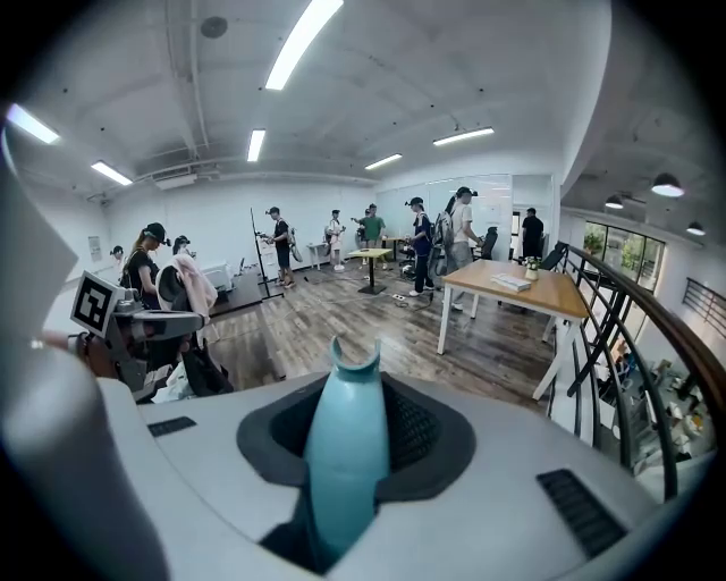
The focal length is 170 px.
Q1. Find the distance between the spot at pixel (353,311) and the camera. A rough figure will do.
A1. Estimated at 251 cm.

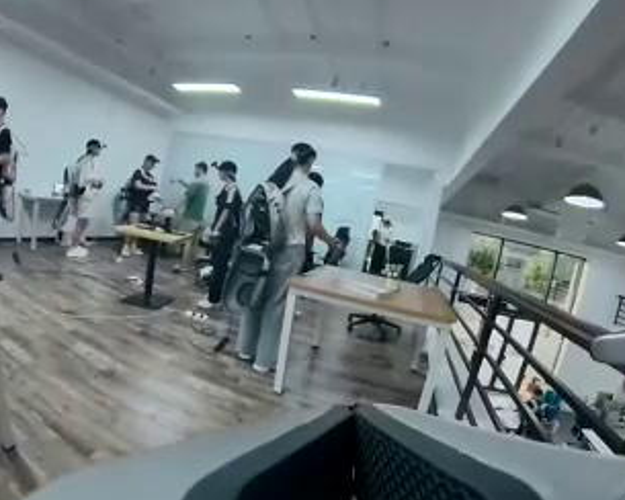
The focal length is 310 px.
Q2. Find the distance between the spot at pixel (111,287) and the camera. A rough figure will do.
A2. Estimated at 325 cm.

